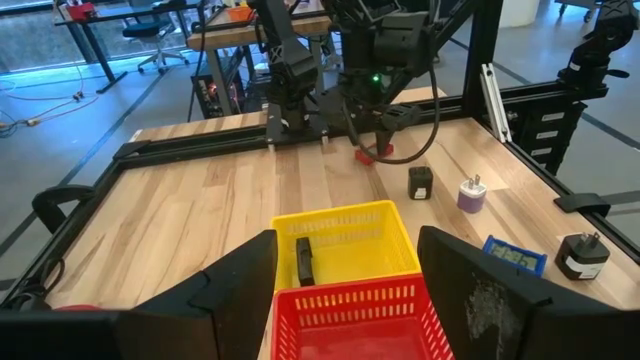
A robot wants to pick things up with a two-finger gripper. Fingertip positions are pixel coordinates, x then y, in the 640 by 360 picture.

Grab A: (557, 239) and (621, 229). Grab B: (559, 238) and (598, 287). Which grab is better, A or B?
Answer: B

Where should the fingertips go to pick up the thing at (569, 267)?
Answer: [[543, 267], [613, 255]]

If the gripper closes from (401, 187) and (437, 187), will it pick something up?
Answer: Yes

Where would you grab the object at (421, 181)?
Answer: [[401, 187], [438, 188]]

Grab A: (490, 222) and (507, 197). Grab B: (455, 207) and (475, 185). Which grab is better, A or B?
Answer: B

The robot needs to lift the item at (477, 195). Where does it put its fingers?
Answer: [[450, 194], [492, 202]]

